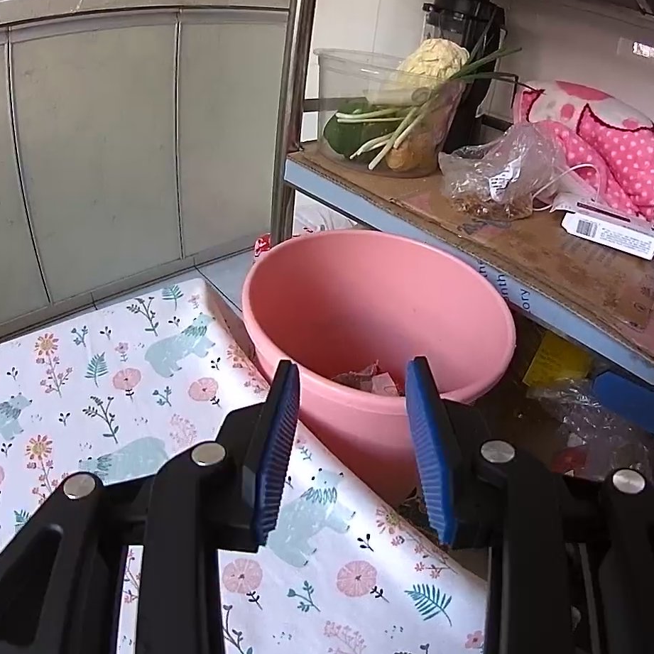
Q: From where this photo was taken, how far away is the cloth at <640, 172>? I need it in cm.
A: 53 cm.
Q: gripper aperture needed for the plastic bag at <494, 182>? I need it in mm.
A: 99 mm.
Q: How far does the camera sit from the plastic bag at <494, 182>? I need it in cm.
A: 47 cm.
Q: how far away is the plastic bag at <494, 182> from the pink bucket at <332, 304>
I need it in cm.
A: 22 cm.
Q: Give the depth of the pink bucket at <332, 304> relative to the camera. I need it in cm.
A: 46 cm.
